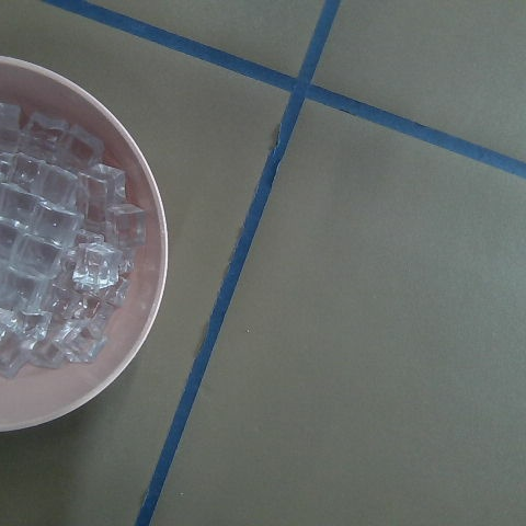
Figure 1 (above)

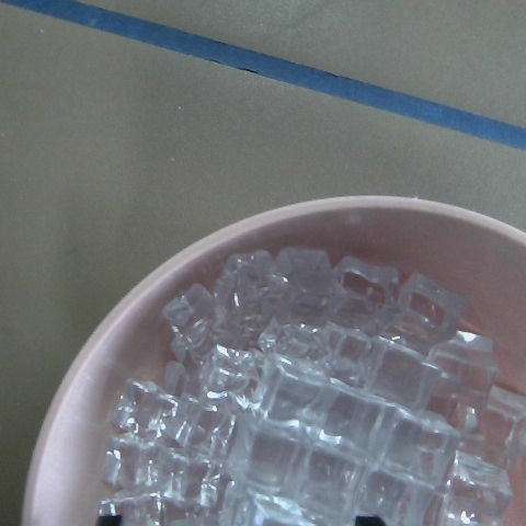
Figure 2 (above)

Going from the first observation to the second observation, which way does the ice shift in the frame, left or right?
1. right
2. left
1
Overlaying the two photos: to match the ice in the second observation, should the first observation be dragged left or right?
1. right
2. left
1
